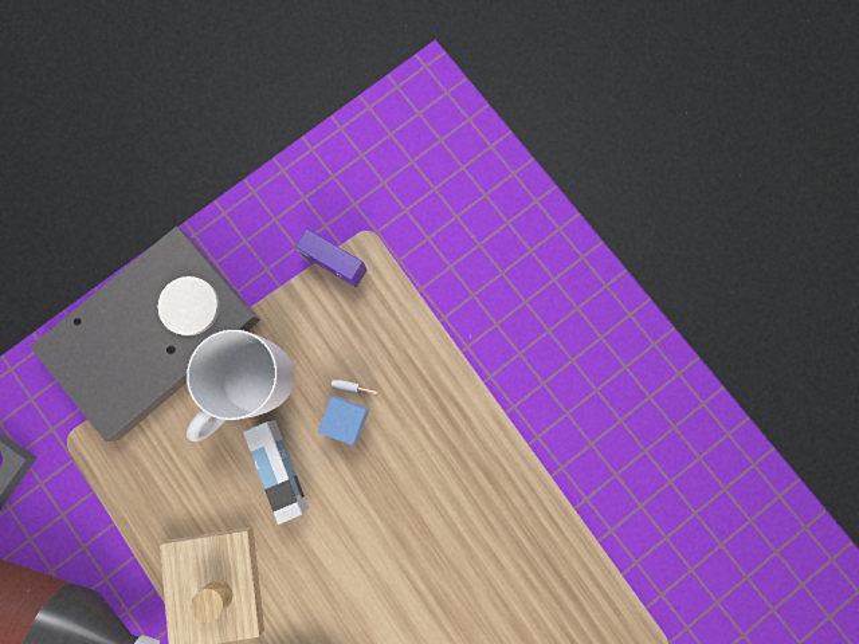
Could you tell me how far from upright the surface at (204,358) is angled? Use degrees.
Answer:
1°.
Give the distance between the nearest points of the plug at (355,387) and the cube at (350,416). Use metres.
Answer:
0.006 meters.
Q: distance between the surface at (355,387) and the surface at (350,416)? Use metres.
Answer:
0.035 meters.
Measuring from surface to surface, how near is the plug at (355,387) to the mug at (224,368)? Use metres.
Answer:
0.034 meters.
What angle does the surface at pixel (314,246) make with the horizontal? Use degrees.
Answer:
0°.
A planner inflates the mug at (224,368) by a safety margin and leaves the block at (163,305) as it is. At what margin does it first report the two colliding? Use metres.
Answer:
0.007 meters.
